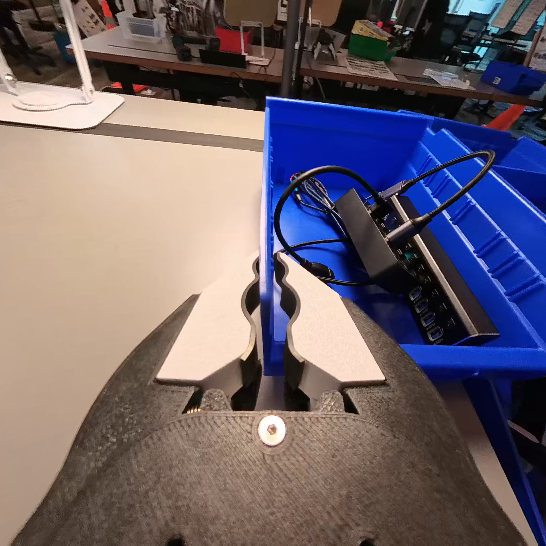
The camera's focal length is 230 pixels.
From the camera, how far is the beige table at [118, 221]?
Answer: 265 millimeters.
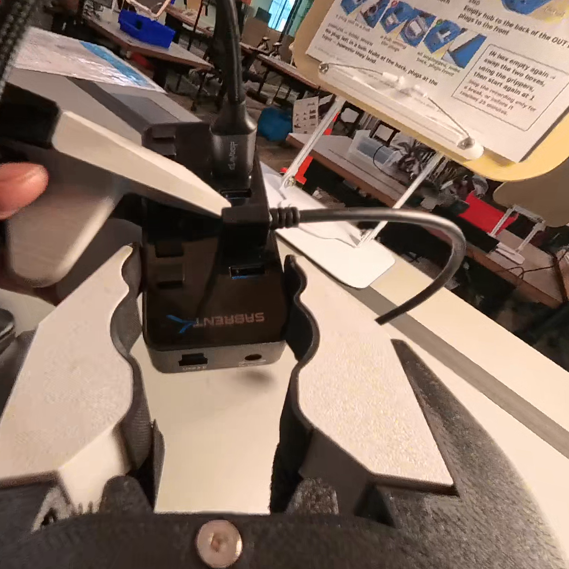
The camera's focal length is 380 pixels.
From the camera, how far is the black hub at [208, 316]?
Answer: 122 millimeters.
